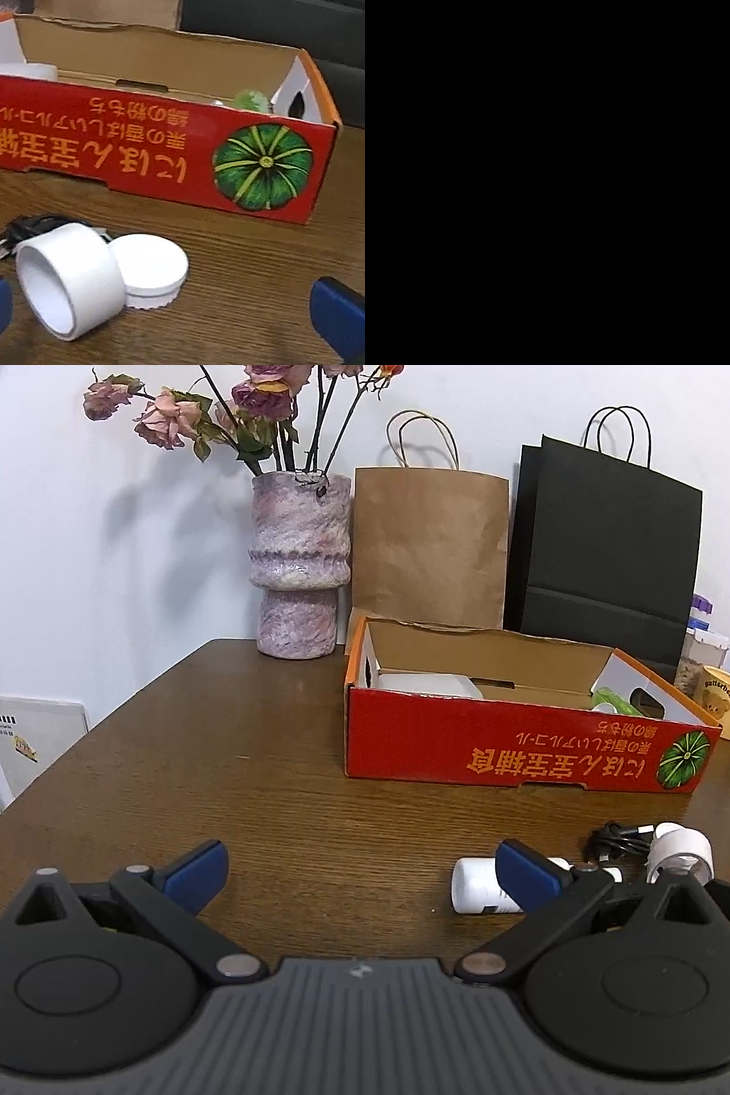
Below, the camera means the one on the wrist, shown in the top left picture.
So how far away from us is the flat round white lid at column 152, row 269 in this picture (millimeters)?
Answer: 212 millimeters
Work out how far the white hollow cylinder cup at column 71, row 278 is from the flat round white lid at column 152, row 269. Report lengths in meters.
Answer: 0.053 meters
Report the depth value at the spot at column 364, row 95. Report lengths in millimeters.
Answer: 461 millimeters
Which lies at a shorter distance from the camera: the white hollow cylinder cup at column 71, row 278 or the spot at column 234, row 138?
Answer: The white hollow cylinder cup at column 71, row 278
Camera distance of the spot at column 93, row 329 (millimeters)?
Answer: 195 millimeters
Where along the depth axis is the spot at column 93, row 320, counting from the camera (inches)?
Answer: 6.8 inches
